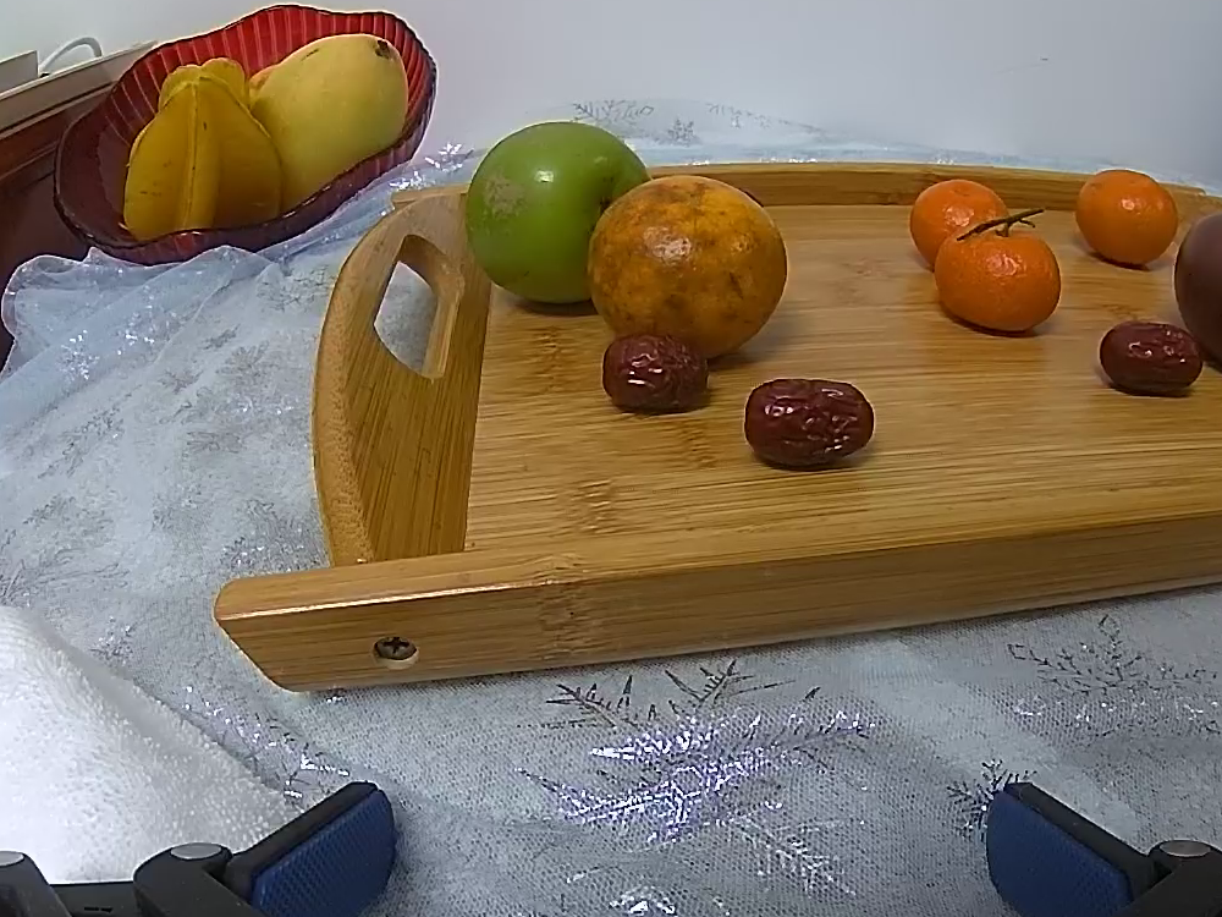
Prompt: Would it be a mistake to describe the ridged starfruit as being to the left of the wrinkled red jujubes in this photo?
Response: No.

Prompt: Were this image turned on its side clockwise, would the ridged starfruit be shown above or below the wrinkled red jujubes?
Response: Above.

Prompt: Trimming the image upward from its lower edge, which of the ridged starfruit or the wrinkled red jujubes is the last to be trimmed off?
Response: The ridged starfruit.

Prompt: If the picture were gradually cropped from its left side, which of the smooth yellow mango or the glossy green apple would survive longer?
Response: The glossy green apple.

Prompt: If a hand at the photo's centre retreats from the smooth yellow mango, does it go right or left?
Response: Right.

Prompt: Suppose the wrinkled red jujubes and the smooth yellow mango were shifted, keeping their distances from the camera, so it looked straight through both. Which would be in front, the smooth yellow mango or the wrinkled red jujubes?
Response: The wrinkled red jujubes.

